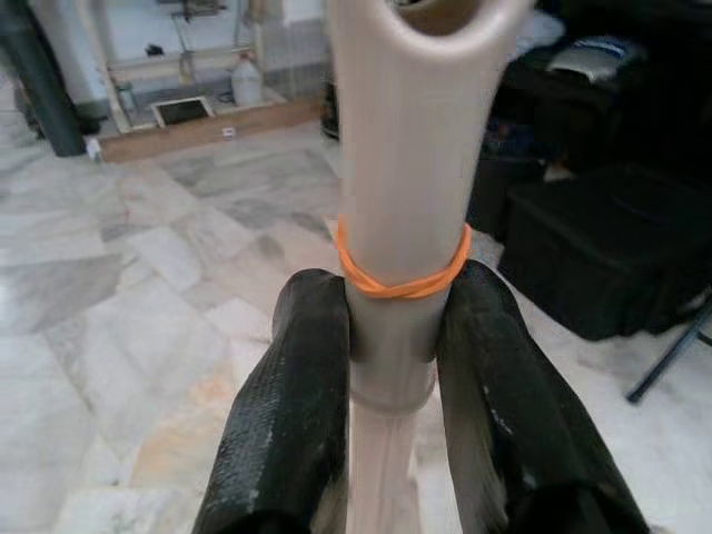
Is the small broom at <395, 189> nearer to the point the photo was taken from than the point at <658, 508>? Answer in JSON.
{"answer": true}
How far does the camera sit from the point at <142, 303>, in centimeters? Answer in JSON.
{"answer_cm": 116.6}
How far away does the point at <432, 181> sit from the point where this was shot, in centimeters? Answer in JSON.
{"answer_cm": 6.5}
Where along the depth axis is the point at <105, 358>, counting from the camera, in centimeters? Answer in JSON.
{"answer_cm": 103.1}
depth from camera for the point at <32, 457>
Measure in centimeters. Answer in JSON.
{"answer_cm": 86.1}
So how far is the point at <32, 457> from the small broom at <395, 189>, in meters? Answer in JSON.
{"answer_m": 1.083}
